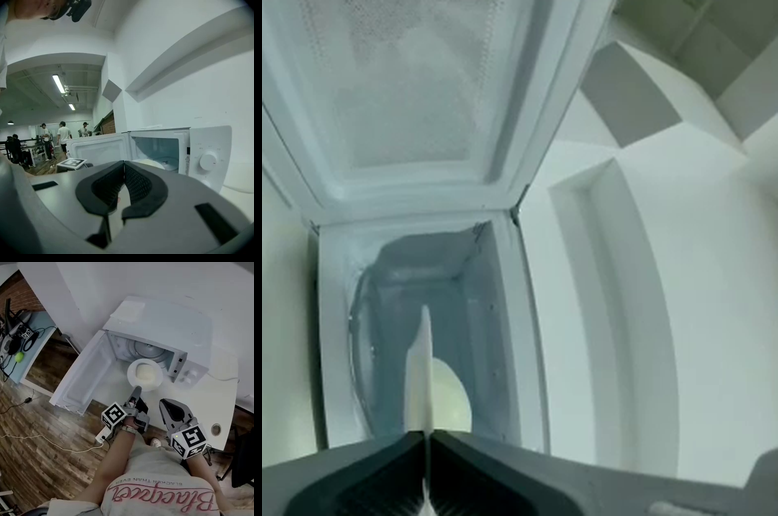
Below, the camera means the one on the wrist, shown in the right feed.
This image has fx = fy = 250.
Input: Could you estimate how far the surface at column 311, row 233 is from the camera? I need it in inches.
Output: 8.7 in
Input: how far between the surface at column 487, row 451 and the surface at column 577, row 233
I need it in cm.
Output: 78.0 cm
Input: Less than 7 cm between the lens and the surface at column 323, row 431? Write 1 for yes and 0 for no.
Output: 0
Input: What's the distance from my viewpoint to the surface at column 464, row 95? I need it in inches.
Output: 6.7 in
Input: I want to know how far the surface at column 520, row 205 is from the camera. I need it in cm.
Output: 30.0 cm
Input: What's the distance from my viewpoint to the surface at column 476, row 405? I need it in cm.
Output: 42.0 cm
